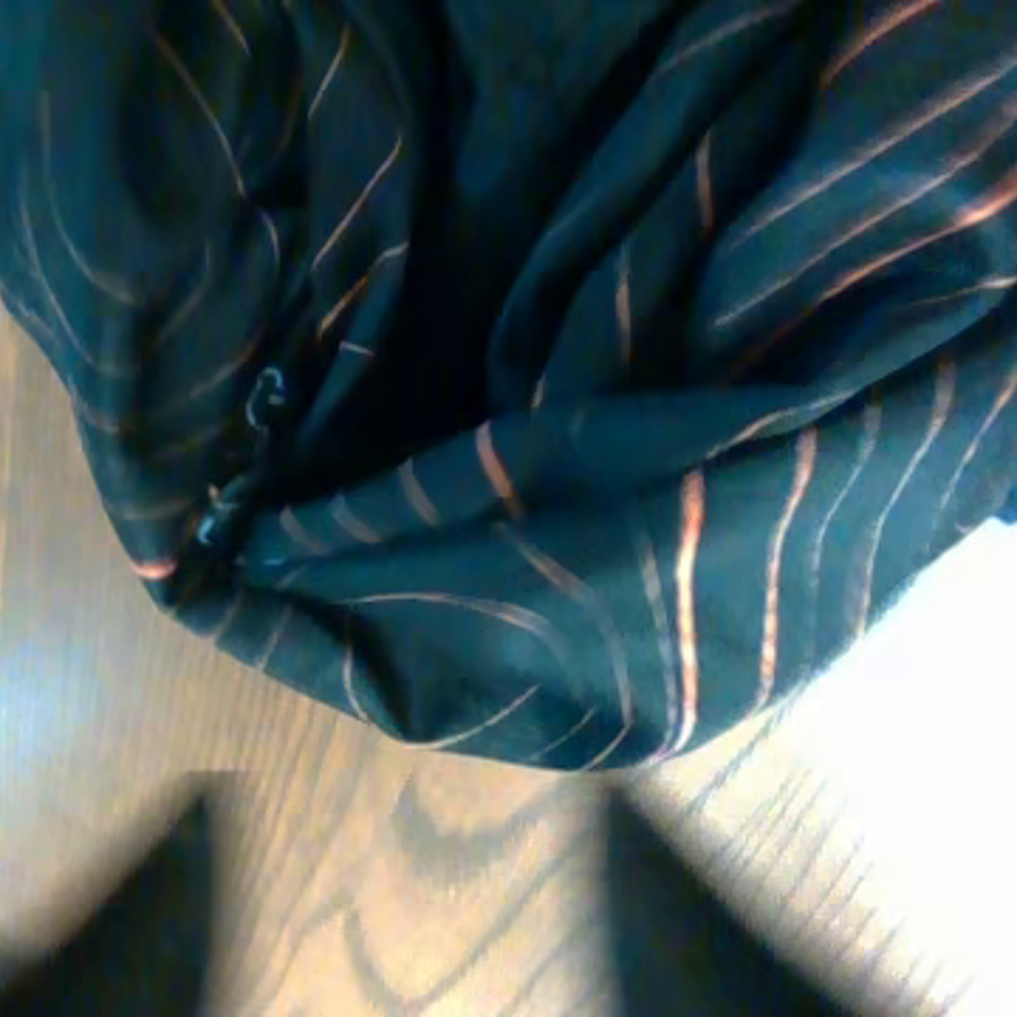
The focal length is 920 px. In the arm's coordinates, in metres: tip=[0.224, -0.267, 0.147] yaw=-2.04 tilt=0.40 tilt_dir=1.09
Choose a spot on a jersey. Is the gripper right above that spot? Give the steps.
Jersey: pixel (642, 368)
Spot straight below the gripper: (654, 402)
Gap right in the image: about 0.008 m
Gap up in the image: about 0.032 m
Image right, in the arm's axes = (cos(yaw), sin(yaw)) = (cos(-2.04), sin(-2.04)) = (-0.452, -0.892)
Image up, in the arm's axes = (-sin(yaw), cos(yaw)) = (0.892, -0.452)
Move = gap right * image right + gap up * image up = 0.008 * (-0.452, -0.892) + 0.032 * (0.892, -0.452) = (0.025, -0.022) m
New position = tip + move = (0.224, -0.267) + (0.025, -0.022) = (0.249, -0.289) m
Length of the move = sqrt(0.025^2 + (-0.022)^2) = 0.033 m
Lined up (within 0.02 m)? 0.033 >= 0.02, so no
